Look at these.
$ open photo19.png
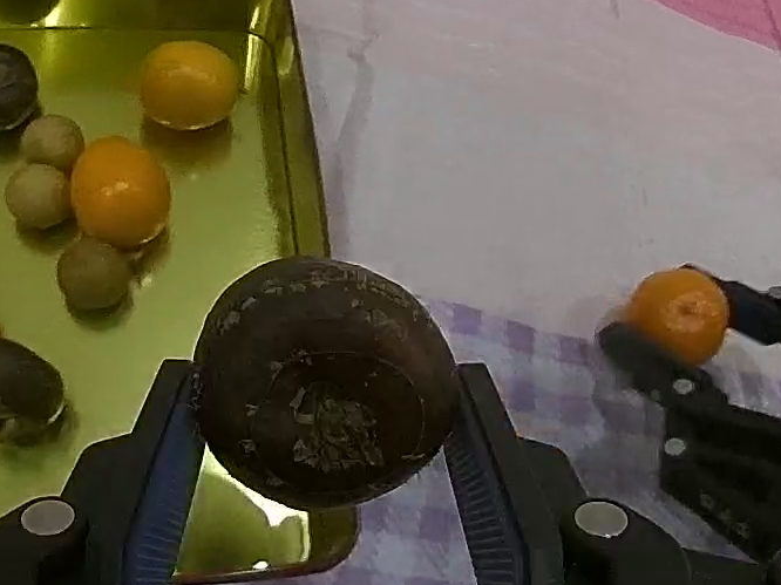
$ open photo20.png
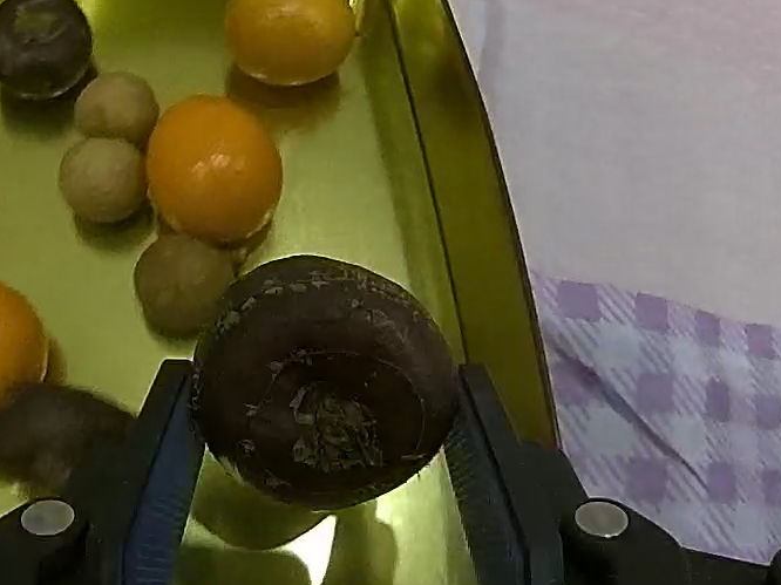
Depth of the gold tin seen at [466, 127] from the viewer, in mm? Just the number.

189

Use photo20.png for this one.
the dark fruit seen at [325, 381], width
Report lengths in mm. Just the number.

40

